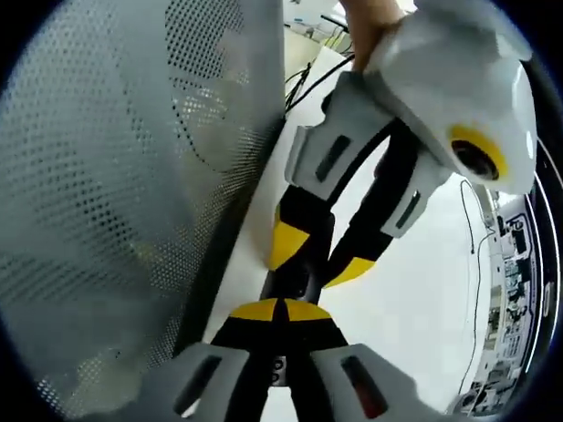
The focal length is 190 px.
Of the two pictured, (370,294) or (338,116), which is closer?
(338,116)

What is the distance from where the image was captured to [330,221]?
0.154 meters

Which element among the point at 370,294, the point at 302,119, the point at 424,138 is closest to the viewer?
the point at 424,138

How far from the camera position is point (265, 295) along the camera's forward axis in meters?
0.123

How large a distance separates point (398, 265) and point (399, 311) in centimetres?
5.7

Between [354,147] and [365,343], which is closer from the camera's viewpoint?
[354,147]

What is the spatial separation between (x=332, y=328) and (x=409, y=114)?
0.314ft

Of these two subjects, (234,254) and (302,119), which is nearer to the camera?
(234,254)

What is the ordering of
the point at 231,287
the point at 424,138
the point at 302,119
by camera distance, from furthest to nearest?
1. the point at 302,119
2. the point at 231,287
3. the point at 424,138

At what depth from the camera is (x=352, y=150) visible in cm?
8.2

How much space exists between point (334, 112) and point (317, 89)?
0.837ft

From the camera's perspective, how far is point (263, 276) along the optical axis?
0.139 metres

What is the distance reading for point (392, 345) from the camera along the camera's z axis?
152 millimetres

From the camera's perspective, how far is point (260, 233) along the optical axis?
0.151m

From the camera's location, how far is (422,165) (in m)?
0.083

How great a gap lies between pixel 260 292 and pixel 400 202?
11.3 cm

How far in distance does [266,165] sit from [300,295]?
0.390 ft

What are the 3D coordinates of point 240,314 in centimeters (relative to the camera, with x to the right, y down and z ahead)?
(-2.0, 5.0, 8.1)

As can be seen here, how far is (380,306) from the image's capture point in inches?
6.49

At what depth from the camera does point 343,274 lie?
121mm

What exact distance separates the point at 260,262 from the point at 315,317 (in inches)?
2.78

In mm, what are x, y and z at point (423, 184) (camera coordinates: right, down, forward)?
(83, -15, 88)

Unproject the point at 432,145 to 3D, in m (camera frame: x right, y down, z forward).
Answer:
(0.073, -0.032, 0.068)
